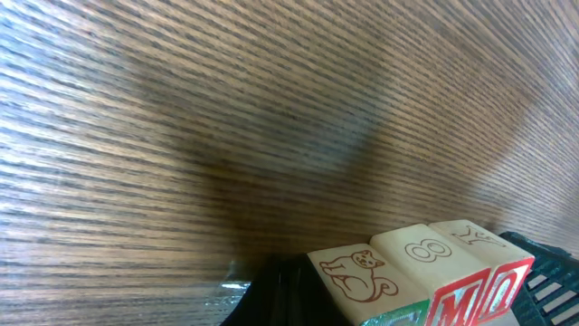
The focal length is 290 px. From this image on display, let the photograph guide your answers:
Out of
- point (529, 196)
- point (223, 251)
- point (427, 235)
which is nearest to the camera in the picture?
point (223, 251)

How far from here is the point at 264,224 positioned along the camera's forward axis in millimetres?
90

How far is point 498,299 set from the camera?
0.369ft

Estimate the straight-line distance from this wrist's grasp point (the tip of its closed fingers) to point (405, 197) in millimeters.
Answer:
54

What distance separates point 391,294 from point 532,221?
15.0 cm

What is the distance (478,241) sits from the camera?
0.12 meters

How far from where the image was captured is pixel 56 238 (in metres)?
0.07

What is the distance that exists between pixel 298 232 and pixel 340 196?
19 millimetres

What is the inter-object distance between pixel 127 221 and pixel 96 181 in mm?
12

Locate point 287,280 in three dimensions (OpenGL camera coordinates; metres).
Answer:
(-0.001, -0.032, -0.080)

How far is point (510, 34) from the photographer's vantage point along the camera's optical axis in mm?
109

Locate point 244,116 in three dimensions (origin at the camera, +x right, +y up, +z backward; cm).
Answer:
(-1.1, 1.2, -7.5)

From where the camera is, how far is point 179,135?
2.74 inches

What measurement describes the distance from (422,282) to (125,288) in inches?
3.39

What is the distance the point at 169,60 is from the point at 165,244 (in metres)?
0.05

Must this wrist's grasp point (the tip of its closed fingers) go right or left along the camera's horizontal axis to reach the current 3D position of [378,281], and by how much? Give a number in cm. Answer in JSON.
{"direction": "right", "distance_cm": 2.9}

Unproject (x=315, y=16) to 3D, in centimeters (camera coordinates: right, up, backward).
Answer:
(0.6, 3.7, -7.4)

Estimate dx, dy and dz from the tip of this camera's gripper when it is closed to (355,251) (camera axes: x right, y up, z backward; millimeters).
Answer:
(25, 2, -10)

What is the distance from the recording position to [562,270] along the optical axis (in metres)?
0.12

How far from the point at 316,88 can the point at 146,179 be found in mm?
50

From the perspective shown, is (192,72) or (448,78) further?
(448,78)

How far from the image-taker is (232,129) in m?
0.07

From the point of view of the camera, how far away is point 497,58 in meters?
0.11

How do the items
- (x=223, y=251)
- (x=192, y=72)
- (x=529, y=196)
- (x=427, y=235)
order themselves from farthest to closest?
(x=529, y=196) > (x=427, y=235) > (x=223, y=251) > (x=192, y=72)

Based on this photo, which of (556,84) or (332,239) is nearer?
(332,239)

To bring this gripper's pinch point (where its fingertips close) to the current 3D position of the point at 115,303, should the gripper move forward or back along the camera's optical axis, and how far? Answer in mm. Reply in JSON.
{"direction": "back", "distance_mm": 18}

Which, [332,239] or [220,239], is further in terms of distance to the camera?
[332,239]
